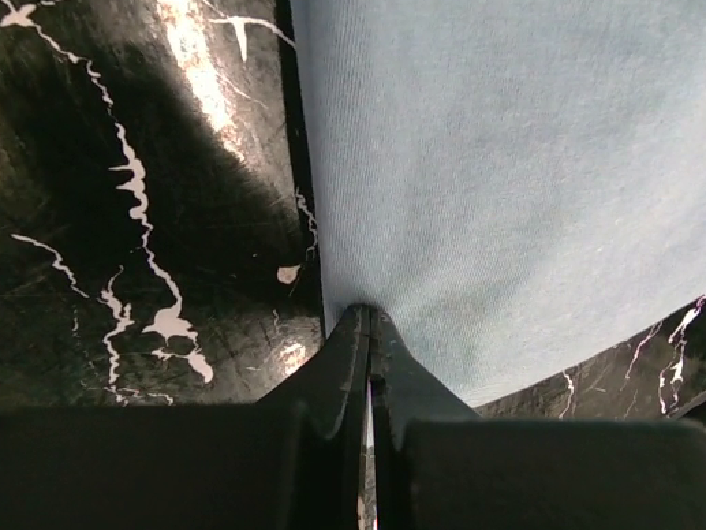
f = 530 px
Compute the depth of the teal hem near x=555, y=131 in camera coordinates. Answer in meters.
Relative to the camera, the teal hem near x=555, y=131 sits at a depth of 0.137 m.
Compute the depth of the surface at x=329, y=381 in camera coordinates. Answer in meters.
Relative to the camera, the surface at x=329, y=381 sits at a depth of 0.094 m.
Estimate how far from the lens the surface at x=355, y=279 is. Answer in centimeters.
From the lens, the surface at x=355, y=279 is about 13.4 cm away.
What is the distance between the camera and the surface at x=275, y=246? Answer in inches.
In camera coordinates, the surface at x=275, y=246 has a depth of 5.3 in.
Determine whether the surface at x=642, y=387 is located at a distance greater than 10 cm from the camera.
Yes.
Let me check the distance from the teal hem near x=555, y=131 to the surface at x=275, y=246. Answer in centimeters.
The Euclidean distance from the teal hem near x=555, y=131 to the surface at x=275, y=246 measures 7.9 cm.
